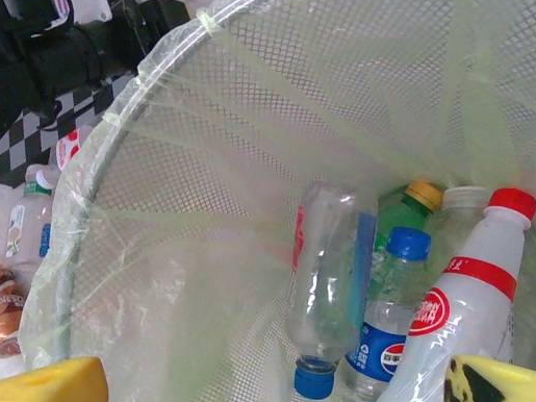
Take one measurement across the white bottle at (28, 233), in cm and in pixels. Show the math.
True span ≈ 20.4 cm
Opposite edges: (22, 290), (36, 165)
Span in pixels = √((36 − 22)² + (290 − 165)²) = 126 px
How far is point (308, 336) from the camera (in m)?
0.279
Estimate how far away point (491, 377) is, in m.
0.077
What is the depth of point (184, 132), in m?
0.200
